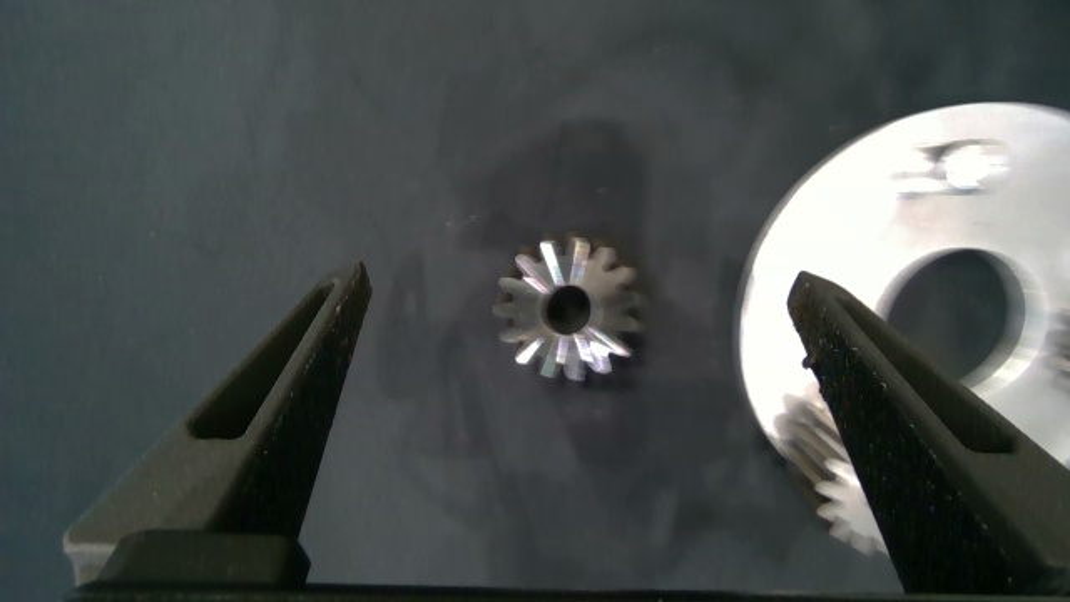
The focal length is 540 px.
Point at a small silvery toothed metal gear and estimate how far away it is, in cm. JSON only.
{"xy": [565, 308], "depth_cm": 16.3}
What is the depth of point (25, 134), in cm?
17.3
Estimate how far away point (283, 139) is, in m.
0.172
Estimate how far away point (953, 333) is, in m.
0.183
